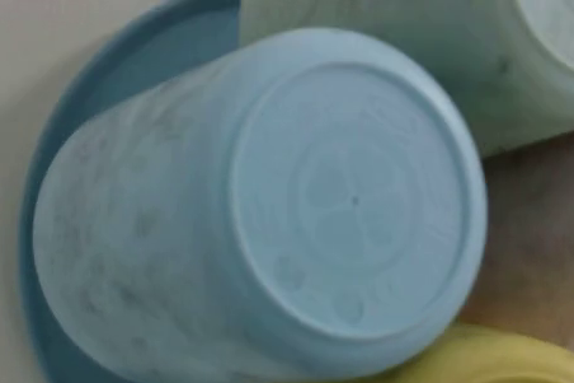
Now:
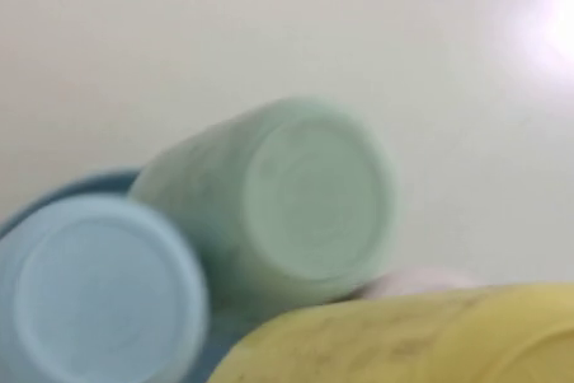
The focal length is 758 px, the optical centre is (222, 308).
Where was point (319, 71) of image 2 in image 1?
out of view
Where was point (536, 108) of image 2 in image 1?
out of view
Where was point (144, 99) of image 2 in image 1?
out of view
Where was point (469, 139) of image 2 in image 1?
out of view
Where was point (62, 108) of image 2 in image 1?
out of view
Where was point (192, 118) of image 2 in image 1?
out of view
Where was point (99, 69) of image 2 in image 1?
out of view
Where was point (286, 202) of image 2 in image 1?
out of view
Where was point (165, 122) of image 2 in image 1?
out of view
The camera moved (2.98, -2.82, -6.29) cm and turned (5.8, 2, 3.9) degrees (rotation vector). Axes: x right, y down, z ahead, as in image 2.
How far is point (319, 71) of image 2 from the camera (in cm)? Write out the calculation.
Match in image 1: out of view, so can't triangulate
Estimated depth ~ 38.4 cm
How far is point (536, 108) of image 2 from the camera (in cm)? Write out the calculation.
Match in image 1: out of view, so can't triangulate
Estimated depth ~ 42.3 cm
